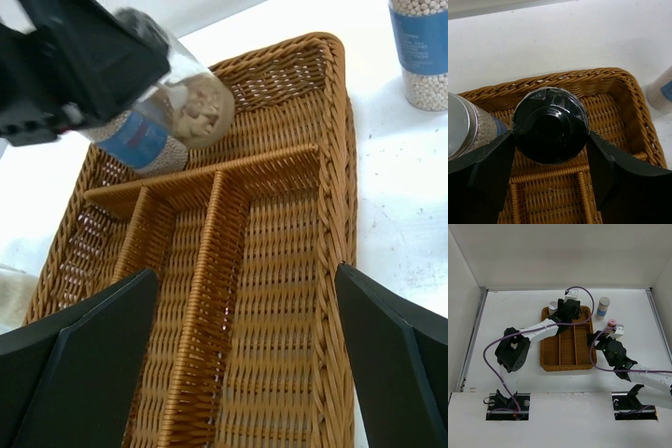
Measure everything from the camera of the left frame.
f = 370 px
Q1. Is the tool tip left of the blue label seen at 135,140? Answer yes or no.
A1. no

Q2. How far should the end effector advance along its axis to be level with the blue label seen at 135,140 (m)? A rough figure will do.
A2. 0.21 m

